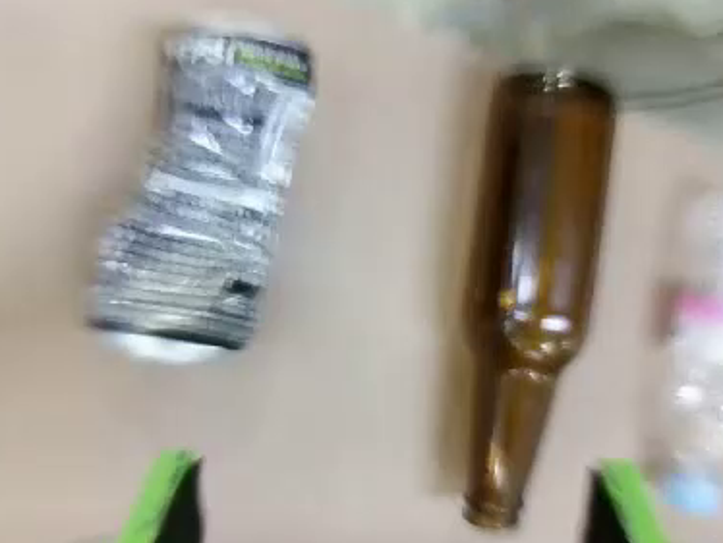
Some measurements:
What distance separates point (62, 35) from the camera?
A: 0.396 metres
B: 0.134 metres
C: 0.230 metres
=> C
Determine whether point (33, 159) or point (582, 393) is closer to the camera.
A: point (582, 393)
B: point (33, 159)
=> B
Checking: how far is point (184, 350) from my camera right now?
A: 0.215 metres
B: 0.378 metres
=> A
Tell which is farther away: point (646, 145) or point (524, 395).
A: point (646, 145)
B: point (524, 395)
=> A
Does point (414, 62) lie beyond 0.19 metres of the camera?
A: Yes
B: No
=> A
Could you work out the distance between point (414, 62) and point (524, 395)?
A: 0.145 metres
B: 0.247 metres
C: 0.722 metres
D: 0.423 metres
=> A
